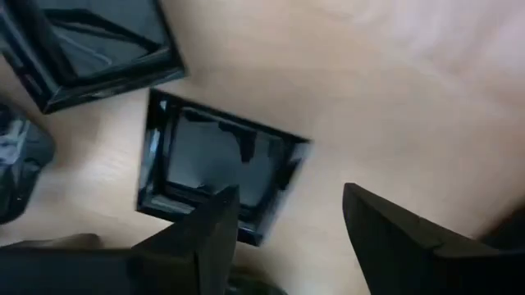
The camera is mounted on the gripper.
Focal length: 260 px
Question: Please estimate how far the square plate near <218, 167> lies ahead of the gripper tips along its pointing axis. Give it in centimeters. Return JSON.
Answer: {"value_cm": 1.6}

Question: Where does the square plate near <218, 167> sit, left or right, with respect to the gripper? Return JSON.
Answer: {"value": "left"}

